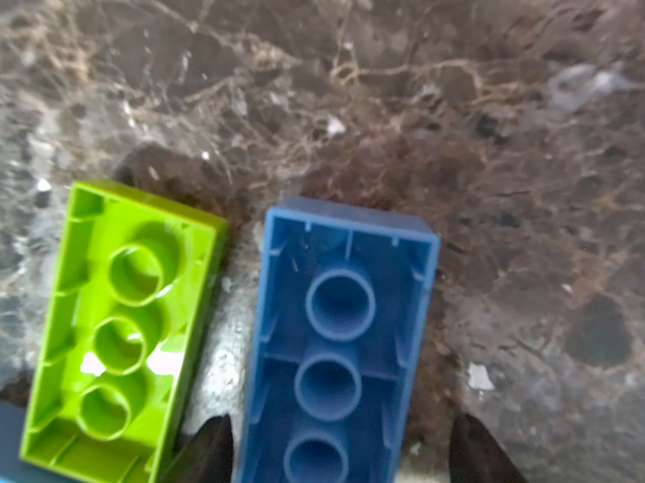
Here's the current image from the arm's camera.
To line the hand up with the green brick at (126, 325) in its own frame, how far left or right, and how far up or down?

Left by 0.048 metres; up by 0.021 metres.

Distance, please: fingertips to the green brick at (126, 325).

Around 0.054 metres.

